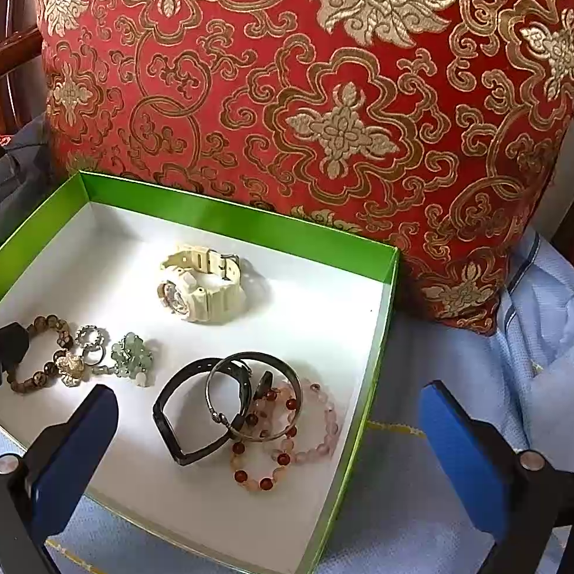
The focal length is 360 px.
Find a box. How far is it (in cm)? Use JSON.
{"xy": [82, 260], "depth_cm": 30.2}
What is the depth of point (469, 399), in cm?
22.7
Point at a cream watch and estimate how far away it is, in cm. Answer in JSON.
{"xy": [180, 291], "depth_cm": 24.1}
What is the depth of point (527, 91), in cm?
13.1
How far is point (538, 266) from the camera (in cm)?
26.5
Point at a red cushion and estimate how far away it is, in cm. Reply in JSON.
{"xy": [375, 69], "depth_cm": 15.1}
